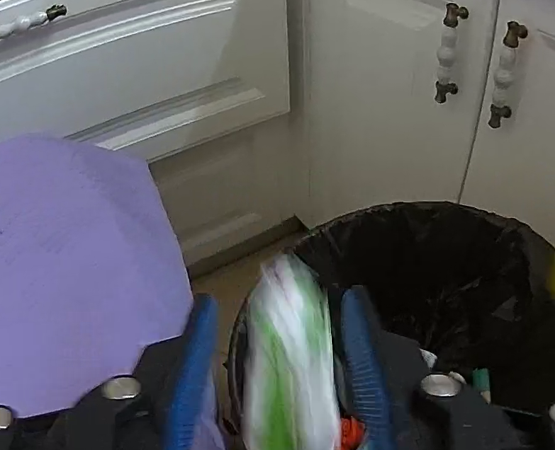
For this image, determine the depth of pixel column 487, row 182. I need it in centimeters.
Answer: Maybe 47.6 centimeters.
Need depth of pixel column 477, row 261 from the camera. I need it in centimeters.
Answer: Depth: 35.2 centimeters.
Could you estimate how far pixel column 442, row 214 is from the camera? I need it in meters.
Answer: Around 0.351 meters.
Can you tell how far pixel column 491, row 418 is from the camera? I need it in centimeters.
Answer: It's roughly 6.7 centimeters from the lens.
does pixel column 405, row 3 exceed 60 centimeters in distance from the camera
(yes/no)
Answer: no
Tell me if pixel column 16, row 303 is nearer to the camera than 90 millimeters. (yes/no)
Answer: no
